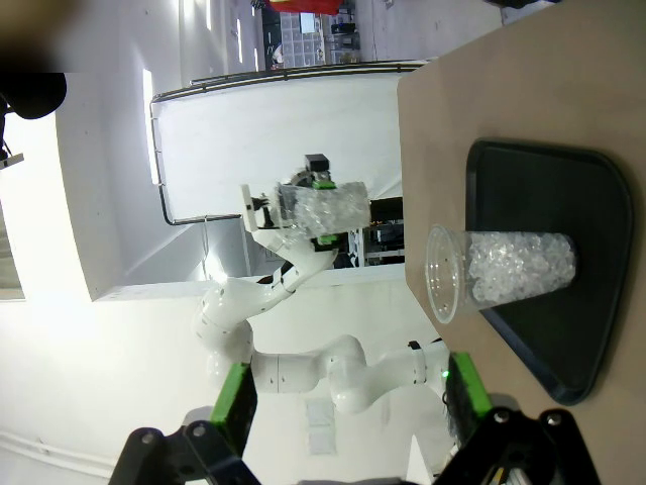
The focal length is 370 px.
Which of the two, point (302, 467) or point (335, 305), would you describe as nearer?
point (335, 305)

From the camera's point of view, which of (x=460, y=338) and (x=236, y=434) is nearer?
(x=236, y=434)

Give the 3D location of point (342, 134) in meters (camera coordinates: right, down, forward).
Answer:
(0.127, -0.775, 2.263)

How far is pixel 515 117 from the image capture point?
386 mm

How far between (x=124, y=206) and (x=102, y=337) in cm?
102.8

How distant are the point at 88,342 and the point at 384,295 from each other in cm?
186.6

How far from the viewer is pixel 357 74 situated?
7.163 ft

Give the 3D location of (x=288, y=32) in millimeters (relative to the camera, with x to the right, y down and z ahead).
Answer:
(-673, -4247, 6025)

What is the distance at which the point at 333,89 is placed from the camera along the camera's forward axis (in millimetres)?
2203

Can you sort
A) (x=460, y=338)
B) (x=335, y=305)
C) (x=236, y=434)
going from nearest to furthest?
(x=236, y=434), (x=460, y=338), (x=335, y=305)

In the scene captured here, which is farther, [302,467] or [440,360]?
[302,467]

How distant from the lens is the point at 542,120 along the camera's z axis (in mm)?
331

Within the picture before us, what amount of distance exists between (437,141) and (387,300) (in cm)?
135.9

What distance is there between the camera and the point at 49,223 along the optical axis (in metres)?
1.735

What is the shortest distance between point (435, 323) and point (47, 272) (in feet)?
7.319

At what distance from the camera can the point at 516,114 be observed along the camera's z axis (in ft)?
1.258

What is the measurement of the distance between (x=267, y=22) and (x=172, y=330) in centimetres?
707.5

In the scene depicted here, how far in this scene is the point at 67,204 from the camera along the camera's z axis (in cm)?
174.9

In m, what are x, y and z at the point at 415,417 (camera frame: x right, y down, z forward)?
(0.641, 1.138, 2.278)

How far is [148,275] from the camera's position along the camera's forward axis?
2800 mm

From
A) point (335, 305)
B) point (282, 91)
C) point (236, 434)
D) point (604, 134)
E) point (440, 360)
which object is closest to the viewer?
point (236, 434)

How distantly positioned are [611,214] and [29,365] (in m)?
3.067

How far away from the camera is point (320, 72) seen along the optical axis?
2187mm
